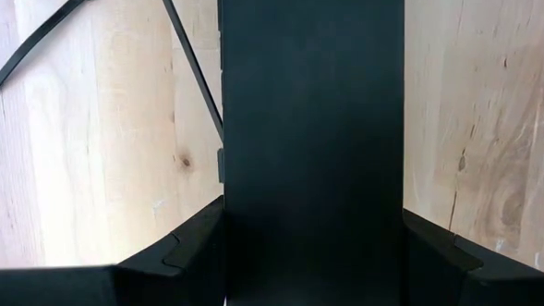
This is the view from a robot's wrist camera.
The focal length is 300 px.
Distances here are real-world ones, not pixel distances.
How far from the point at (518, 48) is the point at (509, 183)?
6.3 centimetres.
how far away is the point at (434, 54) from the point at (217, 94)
10.8 centimetres.
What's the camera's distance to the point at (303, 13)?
8.4 centimetres.
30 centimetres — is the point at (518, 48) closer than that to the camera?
Yes.
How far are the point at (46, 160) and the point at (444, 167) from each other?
21.9 centimetres.
